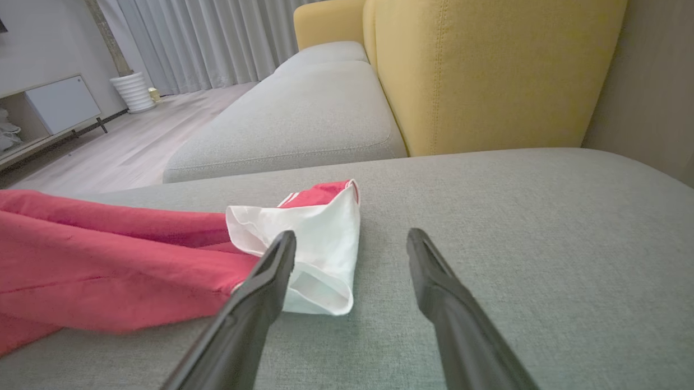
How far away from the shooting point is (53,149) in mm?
2246

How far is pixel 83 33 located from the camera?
2.642 metres

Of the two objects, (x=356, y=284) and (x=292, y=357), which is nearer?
(x=292, y=357)

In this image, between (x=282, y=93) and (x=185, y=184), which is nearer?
(x=185, y=184)

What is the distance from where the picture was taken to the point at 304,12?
8.259 ft

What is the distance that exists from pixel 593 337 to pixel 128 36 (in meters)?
4.514

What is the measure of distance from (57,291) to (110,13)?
421.5 centimetres

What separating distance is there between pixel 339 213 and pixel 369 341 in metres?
0.100

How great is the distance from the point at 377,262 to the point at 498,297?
92mm

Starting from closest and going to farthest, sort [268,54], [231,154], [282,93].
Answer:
[231,154] < [282,93] < [268,54]

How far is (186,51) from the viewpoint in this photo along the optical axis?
3.435 meters

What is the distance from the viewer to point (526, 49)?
42.1 centimetres

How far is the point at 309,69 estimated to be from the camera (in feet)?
4.255

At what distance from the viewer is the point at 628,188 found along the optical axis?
287mm

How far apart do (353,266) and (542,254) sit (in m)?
0.154

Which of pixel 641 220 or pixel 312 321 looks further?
pixel 641 220

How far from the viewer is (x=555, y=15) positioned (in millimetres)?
397

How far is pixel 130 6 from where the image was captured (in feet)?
10.412

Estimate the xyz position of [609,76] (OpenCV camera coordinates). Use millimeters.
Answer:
(435, -198, 453)

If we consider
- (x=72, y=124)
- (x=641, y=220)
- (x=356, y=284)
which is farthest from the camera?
(x=72, y=124)

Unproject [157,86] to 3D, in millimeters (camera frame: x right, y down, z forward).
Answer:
(-2463, -1407, 3633)

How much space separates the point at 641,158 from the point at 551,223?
13.14 inches

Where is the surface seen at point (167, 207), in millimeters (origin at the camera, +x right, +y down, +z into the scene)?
(-234, 16, 357)
